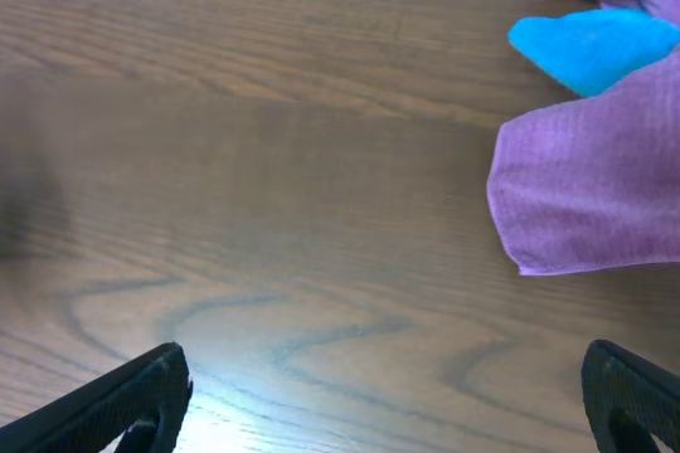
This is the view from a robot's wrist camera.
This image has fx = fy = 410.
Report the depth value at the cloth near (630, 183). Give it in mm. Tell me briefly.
Close to 289 millimetres.
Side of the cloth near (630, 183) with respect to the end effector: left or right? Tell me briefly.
Should be right.
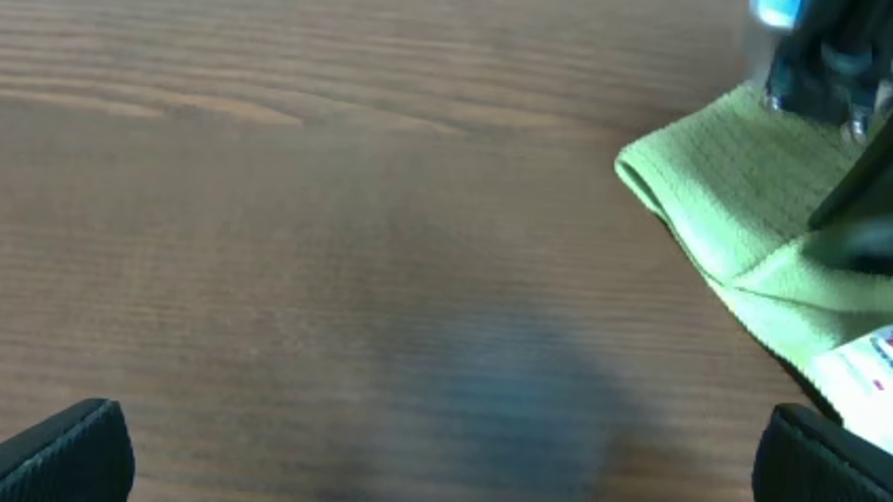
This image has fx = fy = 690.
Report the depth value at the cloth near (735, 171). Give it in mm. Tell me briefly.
Close to 311 millimetres.
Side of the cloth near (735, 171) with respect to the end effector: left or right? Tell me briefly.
Should be right.
